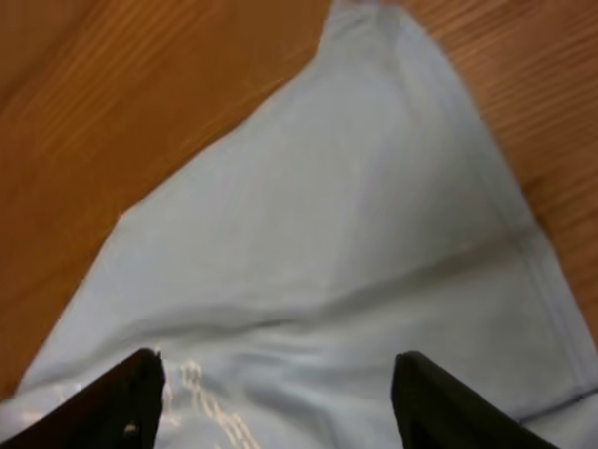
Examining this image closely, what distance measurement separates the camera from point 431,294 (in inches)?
9.51

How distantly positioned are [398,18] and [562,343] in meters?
0.198

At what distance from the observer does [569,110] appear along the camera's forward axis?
20.7 cm

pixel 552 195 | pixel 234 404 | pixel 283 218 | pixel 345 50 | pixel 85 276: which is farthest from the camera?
pixel 85 276

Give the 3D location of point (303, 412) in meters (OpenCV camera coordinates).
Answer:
(0.003, 0.130, 0.280)

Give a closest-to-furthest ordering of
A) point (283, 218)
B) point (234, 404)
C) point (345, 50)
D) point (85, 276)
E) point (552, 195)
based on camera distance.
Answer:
point (552, 195), point (345, 50), point (283, 218), point (234, 404), point (85, 276)

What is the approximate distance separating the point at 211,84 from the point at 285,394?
0.222 metres

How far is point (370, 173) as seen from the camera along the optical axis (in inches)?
9.65

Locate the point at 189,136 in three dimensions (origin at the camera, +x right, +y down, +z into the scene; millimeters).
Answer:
(-78, -63, 286)

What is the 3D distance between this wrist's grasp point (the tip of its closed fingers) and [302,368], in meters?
0.193

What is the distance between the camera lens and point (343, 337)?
0.865ft

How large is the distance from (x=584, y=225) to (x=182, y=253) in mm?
250

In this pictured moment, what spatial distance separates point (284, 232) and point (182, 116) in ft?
0.369

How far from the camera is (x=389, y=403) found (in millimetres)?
258

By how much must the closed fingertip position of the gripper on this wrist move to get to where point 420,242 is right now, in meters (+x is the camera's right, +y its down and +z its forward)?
(0.076, -0.024, 0.145)

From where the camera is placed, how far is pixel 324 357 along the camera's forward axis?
0.884 feet

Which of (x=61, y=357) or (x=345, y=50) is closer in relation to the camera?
(x=345, y=50)

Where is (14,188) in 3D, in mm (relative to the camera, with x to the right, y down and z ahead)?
(-265, -33, 359)

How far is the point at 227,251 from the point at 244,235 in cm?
1.9

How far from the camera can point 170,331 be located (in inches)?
12.35

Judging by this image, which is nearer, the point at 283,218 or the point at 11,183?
the point at 283,218

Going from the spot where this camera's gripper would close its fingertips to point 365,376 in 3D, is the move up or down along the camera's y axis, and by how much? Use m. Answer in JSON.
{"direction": "down", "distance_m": 0.063}

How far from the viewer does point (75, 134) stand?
32.4 cm

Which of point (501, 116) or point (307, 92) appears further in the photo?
point (307, 92)

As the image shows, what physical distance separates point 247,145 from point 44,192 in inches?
8.15

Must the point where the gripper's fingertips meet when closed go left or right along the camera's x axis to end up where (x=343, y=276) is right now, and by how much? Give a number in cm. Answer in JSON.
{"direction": "right", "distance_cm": 3.3}

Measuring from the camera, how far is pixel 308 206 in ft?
0.857
